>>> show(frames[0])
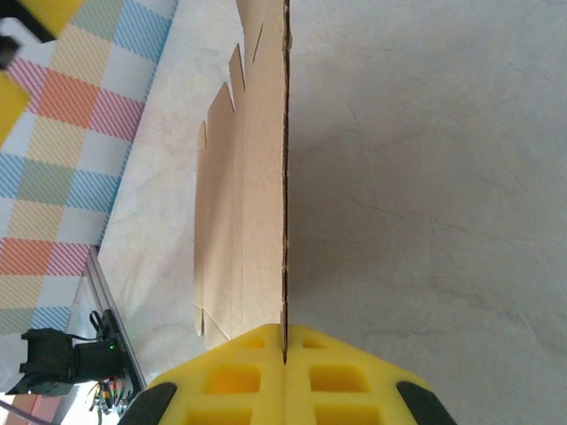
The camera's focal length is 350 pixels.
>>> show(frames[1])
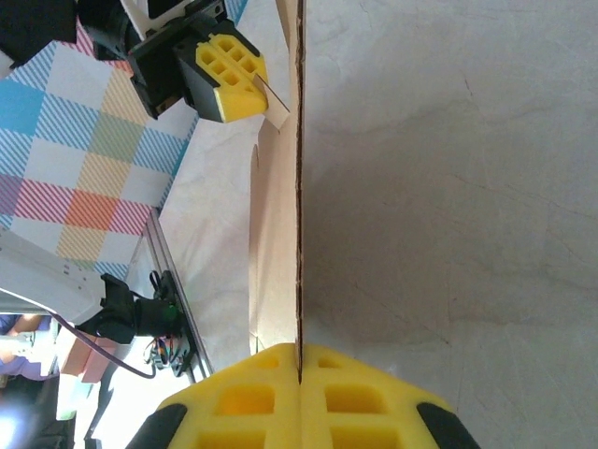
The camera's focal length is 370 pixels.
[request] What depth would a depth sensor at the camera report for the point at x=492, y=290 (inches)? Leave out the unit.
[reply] 9.8
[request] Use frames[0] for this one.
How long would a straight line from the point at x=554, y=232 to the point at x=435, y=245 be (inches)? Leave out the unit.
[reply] 2.6
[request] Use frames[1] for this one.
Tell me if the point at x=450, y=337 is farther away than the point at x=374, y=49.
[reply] Nope.
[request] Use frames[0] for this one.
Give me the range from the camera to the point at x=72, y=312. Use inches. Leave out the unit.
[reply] 32.9
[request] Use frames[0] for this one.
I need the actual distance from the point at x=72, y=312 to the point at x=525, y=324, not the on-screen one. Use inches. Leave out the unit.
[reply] 36.5
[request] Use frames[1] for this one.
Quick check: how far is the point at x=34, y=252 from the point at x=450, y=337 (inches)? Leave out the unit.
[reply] 19.0
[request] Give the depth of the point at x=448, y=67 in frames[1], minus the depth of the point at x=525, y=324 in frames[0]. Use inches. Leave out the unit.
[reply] 4.4
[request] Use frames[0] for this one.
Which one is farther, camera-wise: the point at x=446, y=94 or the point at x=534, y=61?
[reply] point at x=446, y=94
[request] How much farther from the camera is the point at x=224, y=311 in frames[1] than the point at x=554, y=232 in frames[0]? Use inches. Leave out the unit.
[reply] 12.7
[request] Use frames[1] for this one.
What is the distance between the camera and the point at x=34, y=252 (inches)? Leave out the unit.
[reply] 18.0
